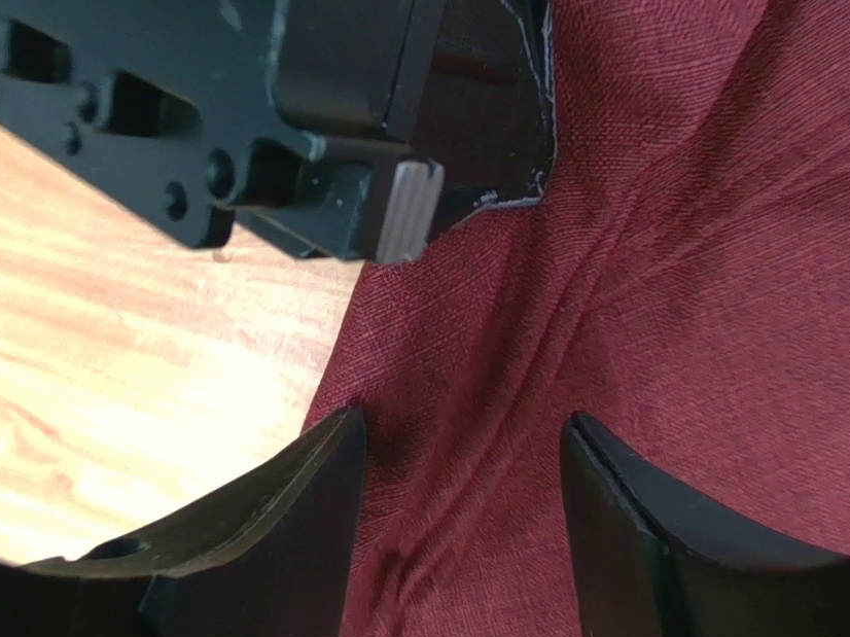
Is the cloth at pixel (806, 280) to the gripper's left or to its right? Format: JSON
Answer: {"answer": "right"}
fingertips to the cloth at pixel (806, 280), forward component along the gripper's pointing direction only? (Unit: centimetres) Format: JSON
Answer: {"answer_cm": 3.4}
